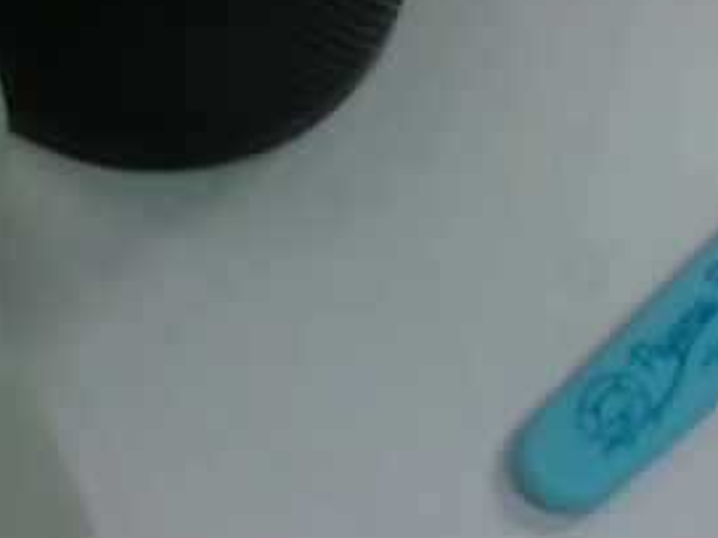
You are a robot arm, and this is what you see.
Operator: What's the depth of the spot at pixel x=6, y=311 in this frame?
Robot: approximately 23.0 cm
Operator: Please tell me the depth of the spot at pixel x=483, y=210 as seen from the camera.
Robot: approximately 24.4 cm
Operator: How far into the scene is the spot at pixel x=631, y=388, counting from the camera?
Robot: approximately 23.1 cm
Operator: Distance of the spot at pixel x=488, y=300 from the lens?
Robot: approximately 23.9 cm
